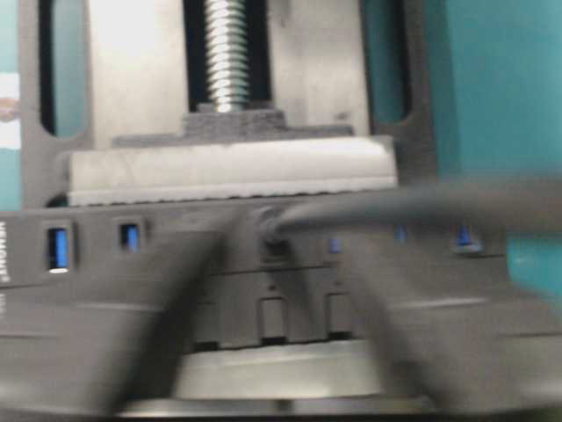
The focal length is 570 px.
- How far back from the lens is the spot at <210, 32>?
[A] 34.8 cm
[B] 19.2 cm
- B
- How far back from the lens is the spot at <262, 237>?
[A] 35.4 cm
[B] 17.3 cm
[C] 8.5 cm
[D] 4.2 cm
- B
- How far back from the lens is the spot at <263, 279>?
[A] 10.0 cm
[B] 30.1 cm
[C] 17.4 cm
- C
- How far back from the lens is the spot at <193, 98>?
[A] 21.0 cm
[B] 33.4 cm
- A
- How far back from the lens is the spot at <85, 214>?
[A] 33.5 cm
[B] 17.0 cm
[C] 23.9 cm
[D] 46.9 cm
- B
